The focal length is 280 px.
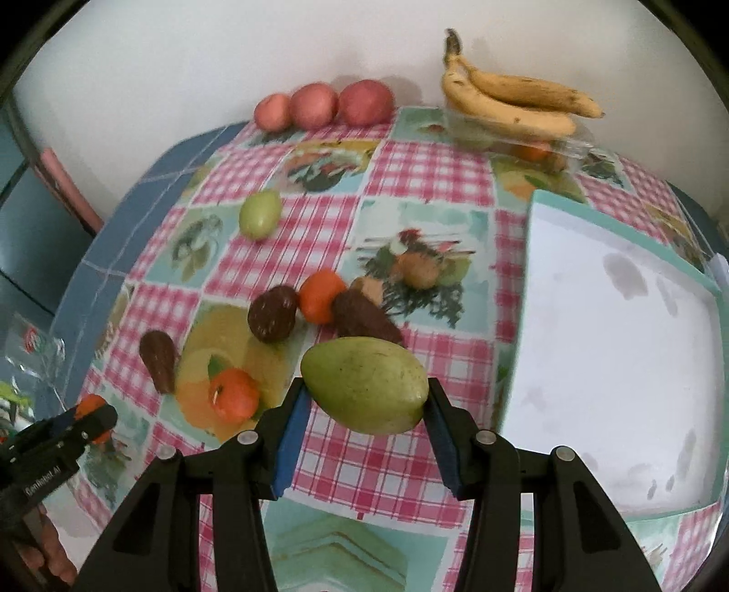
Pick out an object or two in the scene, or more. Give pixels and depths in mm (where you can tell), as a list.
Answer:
- checked tablecloth (423, 173): 249 mm
- white tray (614, 364)
- clear container (565, 148)
- green mango (365, 385): 85 mm

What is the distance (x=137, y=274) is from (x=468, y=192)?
1.268 ft

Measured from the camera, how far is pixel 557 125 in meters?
0.19

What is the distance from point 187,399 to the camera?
0.18 meters

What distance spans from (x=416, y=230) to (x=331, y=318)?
0.11 meters

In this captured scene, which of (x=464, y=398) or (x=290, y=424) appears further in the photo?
(x=464, y=398)

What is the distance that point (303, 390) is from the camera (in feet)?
0.31

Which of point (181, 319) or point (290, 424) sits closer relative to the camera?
point (290, 424)

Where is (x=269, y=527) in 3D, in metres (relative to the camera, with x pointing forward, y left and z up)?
(0.133, 0.059, -0.137)

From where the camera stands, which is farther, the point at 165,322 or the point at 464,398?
the point at 165,322

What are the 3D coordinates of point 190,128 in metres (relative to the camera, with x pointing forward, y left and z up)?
(0.451, 0.402, 0.429)

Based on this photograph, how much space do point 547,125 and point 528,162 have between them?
0.06 m

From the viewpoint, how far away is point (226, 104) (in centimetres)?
39.5

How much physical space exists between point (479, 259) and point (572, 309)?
8.4cm

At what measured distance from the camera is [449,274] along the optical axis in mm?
199

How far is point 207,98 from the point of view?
381mm

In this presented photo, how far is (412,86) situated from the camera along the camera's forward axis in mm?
321

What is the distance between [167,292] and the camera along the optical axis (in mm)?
236
